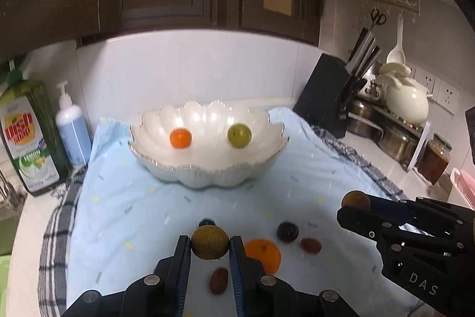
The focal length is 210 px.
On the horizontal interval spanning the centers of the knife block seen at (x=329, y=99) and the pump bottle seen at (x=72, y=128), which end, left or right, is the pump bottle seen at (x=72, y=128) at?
Left
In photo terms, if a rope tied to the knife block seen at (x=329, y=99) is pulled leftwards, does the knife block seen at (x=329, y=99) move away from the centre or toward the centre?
Toward the centre
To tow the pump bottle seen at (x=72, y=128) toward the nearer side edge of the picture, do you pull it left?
Yes
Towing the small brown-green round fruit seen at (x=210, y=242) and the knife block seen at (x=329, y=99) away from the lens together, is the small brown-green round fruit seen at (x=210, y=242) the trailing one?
Yes
